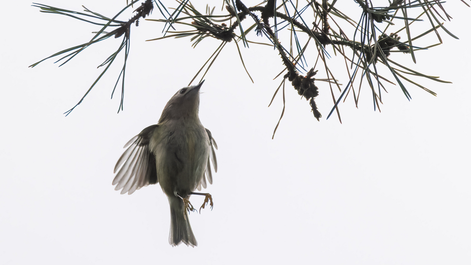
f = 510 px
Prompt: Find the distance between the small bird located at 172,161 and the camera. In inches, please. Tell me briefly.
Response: Maybe 10.1 inches.

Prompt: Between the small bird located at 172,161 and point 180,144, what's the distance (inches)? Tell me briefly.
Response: Somewhere around 0.4 inches.

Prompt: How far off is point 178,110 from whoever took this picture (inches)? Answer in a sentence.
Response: I'd say 10.9 inches.

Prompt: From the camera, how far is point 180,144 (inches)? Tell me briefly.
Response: Approximately 10.2 inches.

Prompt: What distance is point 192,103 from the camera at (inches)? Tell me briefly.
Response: Around 10.9 inches.

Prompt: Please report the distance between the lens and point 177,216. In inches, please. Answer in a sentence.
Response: I'd say 11.3 inches.

